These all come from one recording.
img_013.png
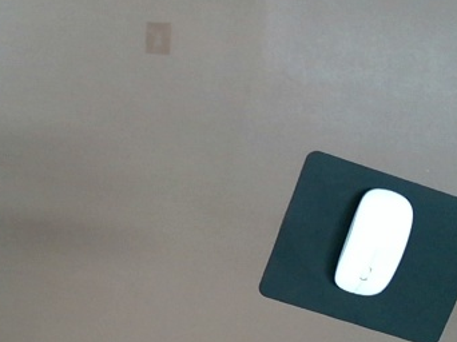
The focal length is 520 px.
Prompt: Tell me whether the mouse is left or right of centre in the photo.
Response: Right

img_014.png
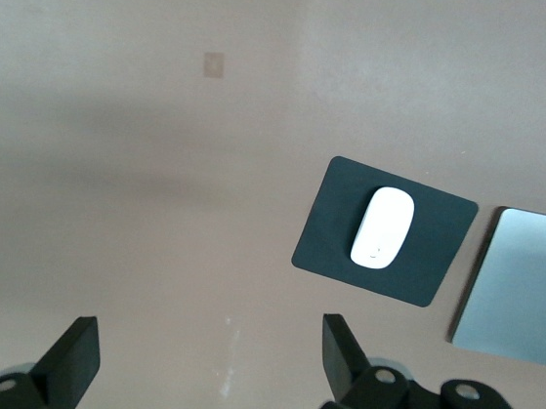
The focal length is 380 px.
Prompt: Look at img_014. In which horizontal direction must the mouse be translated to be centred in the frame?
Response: Left

